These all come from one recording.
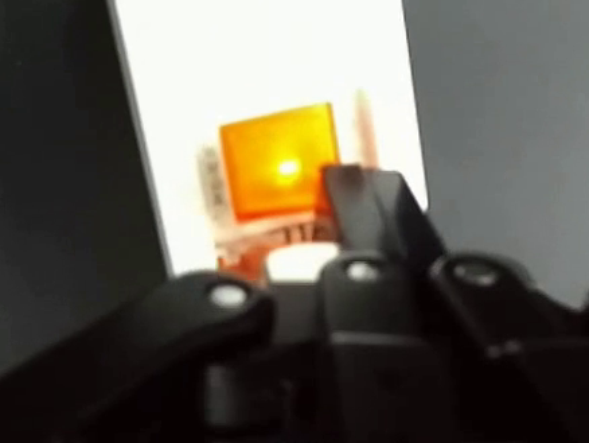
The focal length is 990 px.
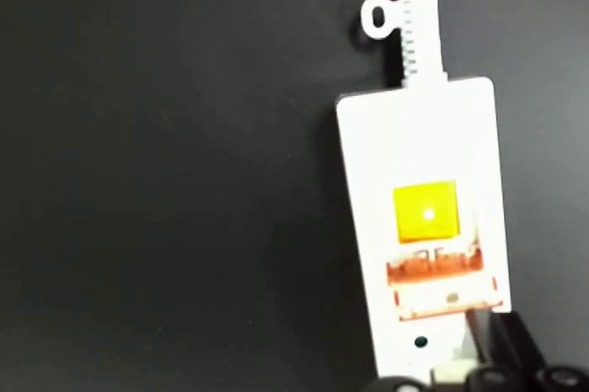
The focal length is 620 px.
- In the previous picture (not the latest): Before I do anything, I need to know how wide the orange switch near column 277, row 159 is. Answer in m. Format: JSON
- {"result_m": 0.021}
